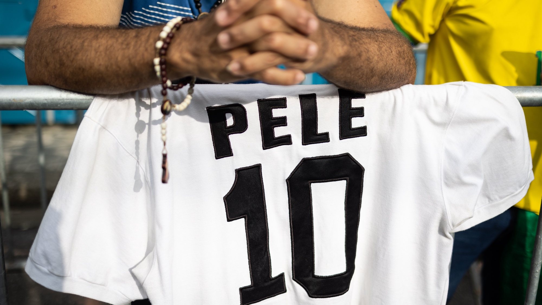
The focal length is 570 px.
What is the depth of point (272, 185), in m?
0.821
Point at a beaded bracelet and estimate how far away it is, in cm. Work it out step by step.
Location: (167, 81)
Edge pixels: (165, 182), (170, 20)
Apparent span = sqrt((170 - 165)**2 + (182 - 20)**2) = 162 px
Real span ~ 20.0 cm
Distance from the camera = focal length * real span / apparent span = 570 * 20.0 / 162 = 70.4 cm
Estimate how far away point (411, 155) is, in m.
0.837
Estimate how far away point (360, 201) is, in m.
0.858
